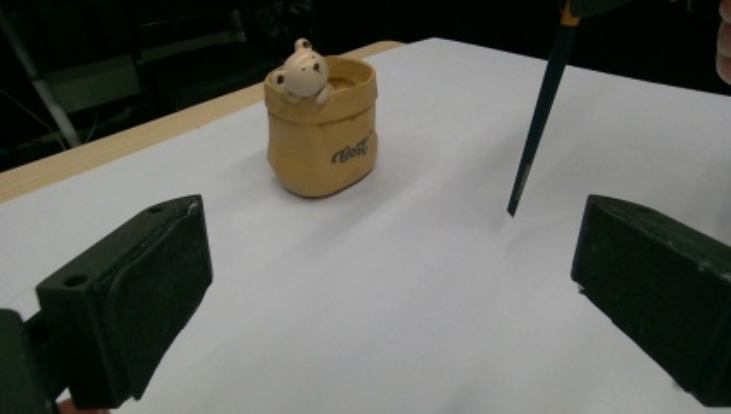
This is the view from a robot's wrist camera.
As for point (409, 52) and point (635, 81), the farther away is point (409, 52).
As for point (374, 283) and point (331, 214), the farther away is point (331, 214).
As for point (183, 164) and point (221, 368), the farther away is point (183, 164).
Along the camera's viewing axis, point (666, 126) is 34.4 centimeters out.
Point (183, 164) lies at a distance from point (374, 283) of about 20.6 centimeters.
